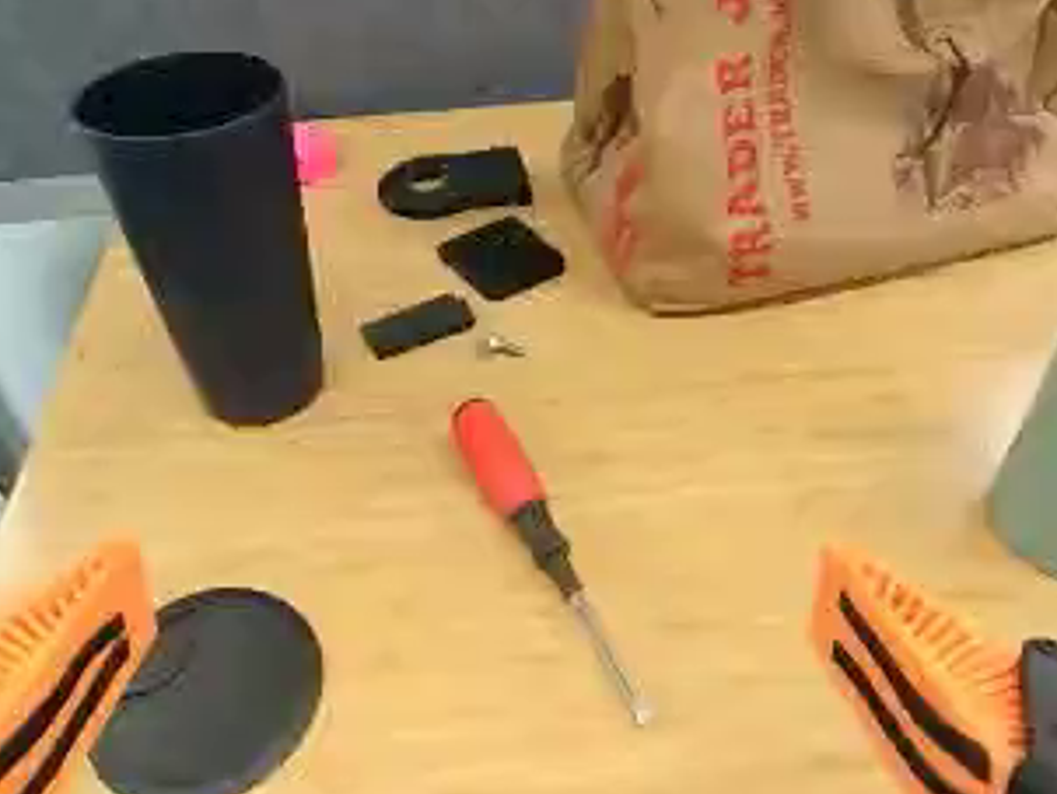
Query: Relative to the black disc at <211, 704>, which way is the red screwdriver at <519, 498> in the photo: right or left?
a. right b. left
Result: a
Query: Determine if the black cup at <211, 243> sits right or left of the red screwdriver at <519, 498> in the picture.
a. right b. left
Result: b
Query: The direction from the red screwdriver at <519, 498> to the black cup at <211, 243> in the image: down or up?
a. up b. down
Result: a
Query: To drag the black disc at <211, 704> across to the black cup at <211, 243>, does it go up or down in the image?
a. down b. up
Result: b
